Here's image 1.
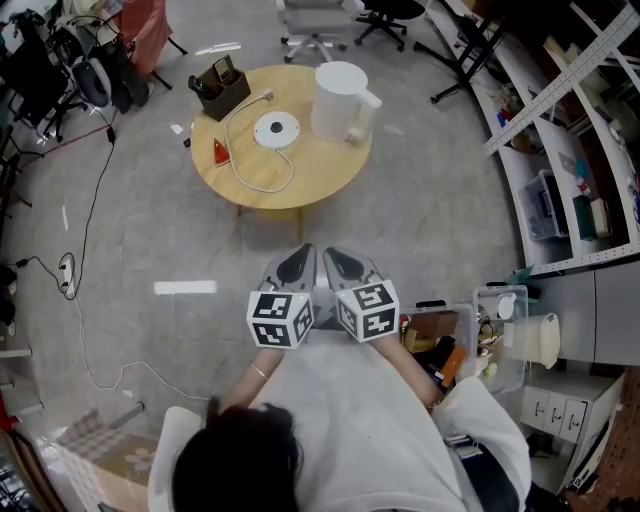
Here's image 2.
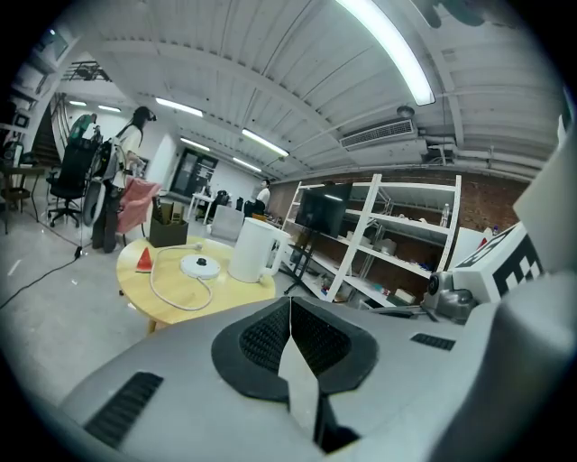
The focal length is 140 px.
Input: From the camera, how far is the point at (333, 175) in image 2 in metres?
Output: roughly 3.4 m
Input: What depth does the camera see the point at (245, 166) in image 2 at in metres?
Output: roughly 5.3 m
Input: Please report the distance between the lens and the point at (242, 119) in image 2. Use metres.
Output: roughly 2.7 m
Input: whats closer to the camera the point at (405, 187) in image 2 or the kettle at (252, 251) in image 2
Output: the kettle at (252, 251) in image 2
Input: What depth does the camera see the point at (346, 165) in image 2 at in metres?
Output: roughly 2.9 m
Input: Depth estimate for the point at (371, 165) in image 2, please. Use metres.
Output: roughly 2.3 m
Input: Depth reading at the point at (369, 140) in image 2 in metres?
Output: roughly 1.7 m
